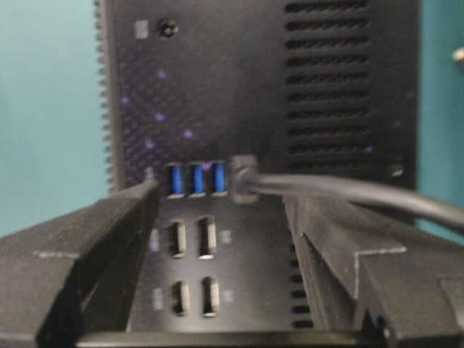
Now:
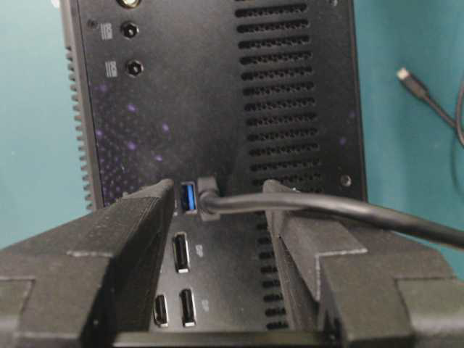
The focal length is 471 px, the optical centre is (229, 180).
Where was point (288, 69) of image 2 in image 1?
[341, 38]
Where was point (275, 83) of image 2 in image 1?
[325, 55]
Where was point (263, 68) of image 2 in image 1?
[312, 35]
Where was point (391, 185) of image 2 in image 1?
[437, 176]
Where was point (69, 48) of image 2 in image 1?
[97, 3]
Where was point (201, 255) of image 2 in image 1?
[228, 241]
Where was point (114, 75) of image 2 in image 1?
[145, 36]
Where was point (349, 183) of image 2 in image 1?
[399, 173]
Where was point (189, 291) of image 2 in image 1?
[212, 279]
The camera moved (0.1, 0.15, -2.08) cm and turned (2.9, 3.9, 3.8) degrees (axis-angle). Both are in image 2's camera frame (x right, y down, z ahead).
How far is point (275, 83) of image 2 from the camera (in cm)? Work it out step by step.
Same point in image 1: (325, 55)
Lens distortion: small
Without the rotation = (325, 55) rotated by (-2.9, -3.9, -3.8) degrees = (284, 77)
Parallax in x = 284 - 275 = 9 px, too small to triangulate
Estimated depth: about 21.0 cm
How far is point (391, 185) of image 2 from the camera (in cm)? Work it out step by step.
Same point in image 1: (437, 176)
Lens distortion: small
Without the rotation = (437, 176) rotated by (-2.9, -3.9, -3.8) degrees = (400, 187)
Parallax in x = 400 - 391 = 9 px, too small to triangulate
Estimated depth: about 41.4 cm
